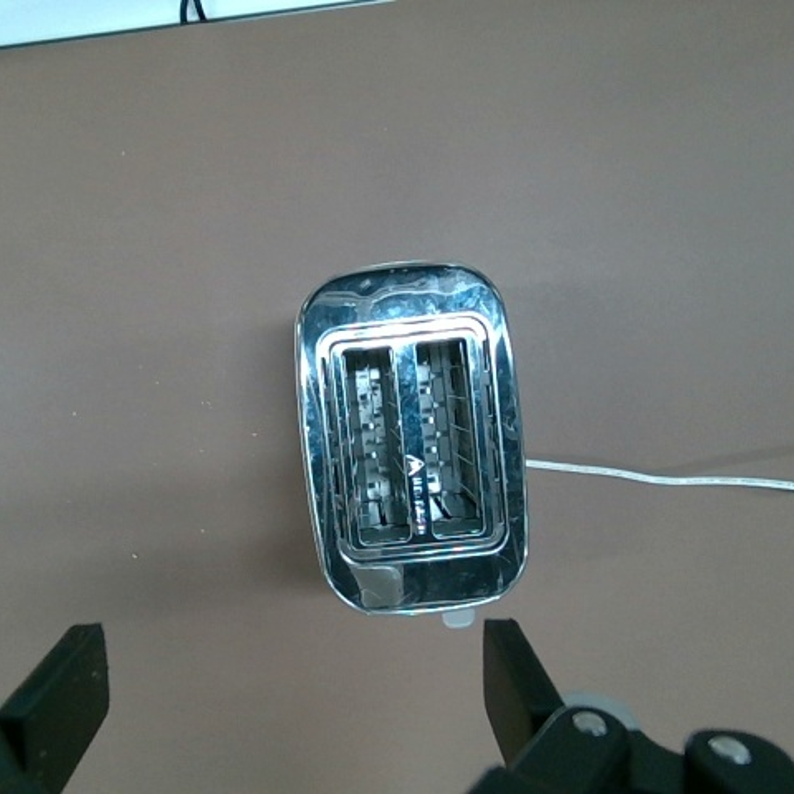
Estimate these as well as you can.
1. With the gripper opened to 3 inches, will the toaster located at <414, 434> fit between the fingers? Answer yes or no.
No
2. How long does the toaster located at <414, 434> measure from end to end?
10 inches
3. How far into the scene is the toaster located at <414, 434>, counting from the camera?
18 inches
